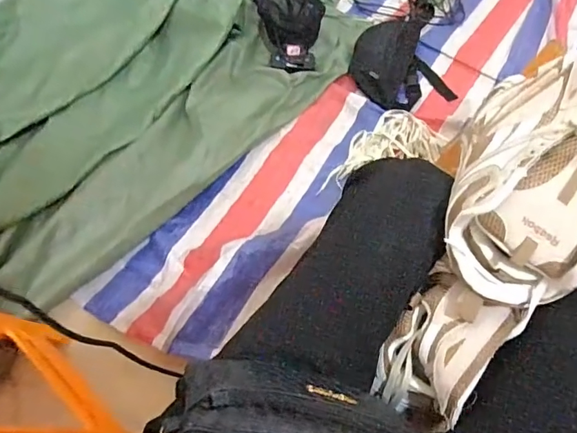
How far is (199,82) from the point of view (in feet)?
3.560

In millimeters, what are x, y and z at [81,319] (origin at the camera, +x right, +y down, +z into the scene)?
(-363, 186, 879)

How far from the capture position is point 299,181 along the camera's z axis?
3.318 feet

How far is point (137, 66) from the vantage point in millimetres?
1111

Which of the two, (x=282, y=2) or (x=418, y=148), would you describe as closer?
(x=418, y=148)

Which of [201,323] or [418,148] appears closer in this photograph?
[201,323]

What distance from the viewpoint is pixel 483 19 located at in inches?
46.78

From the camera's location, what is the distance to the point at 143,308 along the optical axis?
90.6cm

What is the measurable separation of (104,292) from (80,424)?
0.913 feet

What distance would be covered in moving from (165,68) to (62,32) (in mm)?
231

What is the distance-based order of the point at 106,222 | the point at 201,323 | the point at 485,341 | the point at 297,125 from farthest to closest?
the point at 297,125 > the point at 106,222 > the point at 201,323 > the point at 485,341

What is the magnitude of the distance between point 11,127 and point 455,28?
42.20 inches

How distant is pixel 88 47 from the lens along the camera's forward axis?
1106mm

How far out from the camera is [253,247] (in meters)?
0.879

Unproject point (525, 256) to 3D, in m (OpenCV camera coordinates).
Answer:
(0.188, 0.032, 0.335)

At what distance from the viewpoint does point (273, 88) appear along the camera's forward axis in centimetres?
108.2

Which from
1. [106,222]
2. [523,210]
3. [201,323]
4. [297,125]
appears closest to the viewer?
[523,210]

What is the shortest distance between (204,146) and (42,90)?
0.397 m

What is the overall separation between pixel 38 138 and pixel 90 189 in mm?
177

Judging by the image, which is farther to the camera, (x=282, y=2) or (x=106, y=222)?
(x=282, y=2)

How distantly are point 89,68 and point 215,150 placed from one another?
0.370 m

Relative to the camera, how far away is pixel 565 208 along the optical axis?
0.328 metres

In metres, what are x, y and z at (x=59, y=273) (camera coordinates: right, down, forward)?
(-0.406, 0.104, 0.894)
